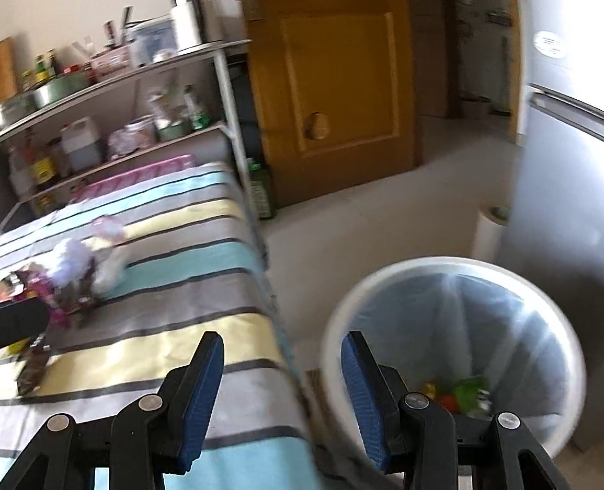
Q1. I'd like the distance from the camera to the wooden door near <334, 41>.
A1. around 43.6 inches

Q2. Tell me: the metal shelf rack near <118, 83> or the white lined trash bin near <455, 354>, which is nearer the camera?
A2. the white lined trash bin

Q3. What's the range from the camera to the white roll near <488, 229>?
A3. around 30.0 inches

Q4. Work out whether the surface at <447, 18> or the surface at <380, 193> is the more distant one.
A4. the surface at <447, 18>

